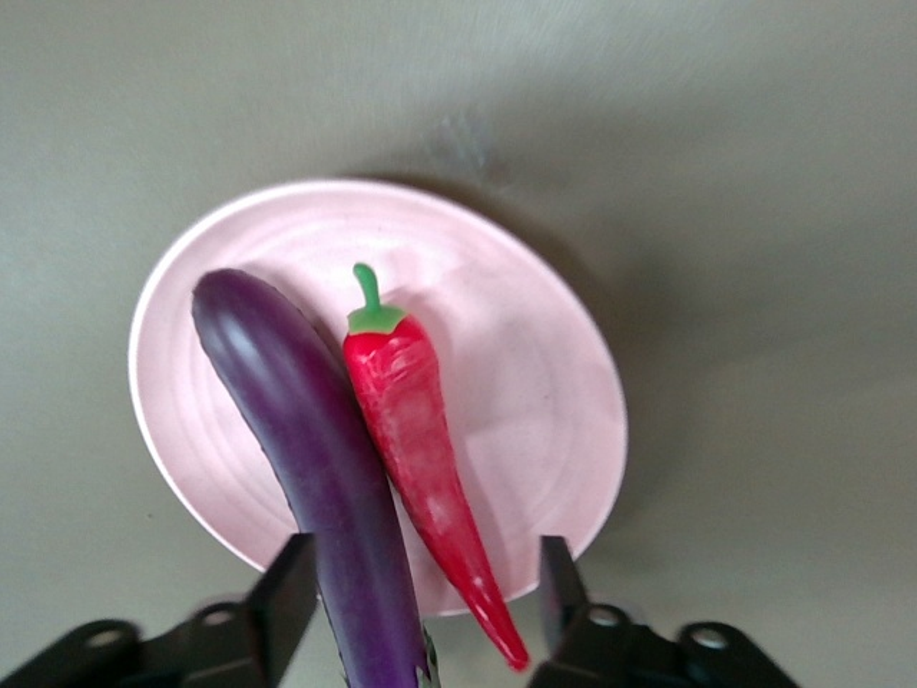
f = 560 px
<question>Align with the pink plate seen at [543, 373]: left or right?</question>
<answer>In the photo, the pink plate seen at [543, 373] is found to the right of the gripper.</answer>
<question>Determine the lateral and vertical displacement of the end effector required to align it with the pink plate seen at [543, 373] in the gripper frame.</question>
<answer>The alignment correction needed for the pink plate seen at [543, 373] in gripper coordinates is 41 millimeters to the right and 49 millimeters up.</answer>
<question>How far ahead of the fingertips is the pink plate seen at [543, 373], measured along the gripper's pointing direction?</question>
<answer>To be level with the pink plate seen at [543, 373], the gripper must still advance 53 millimeters.</answer>
